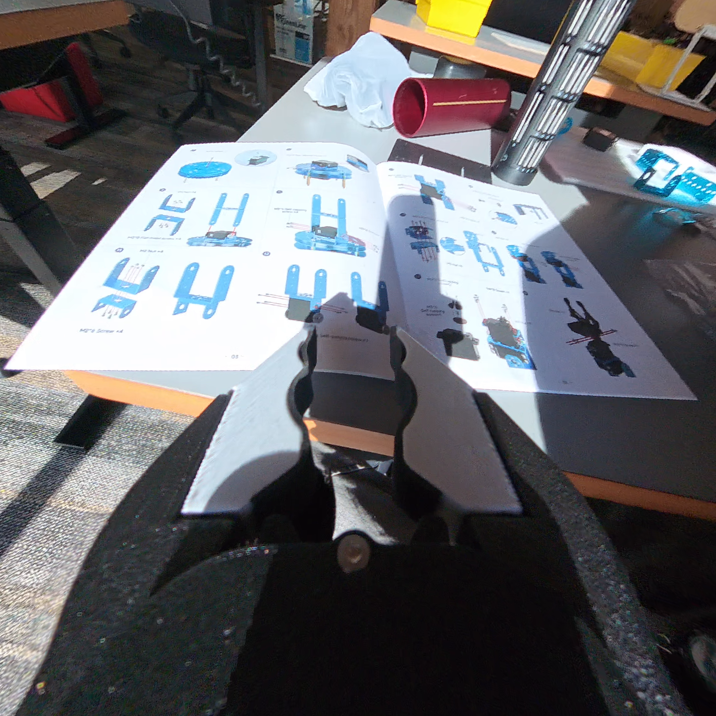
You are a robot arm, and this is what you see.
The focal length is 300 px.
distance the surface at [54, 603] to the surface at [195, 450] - 949 mm.
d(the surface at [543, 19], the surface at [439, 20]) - 874 mm.
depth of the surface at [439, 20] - 1063 mm.
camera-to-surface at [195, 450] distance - 74 mm.
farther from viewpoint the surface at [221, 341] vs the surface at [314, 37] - The surface at [314, 37].
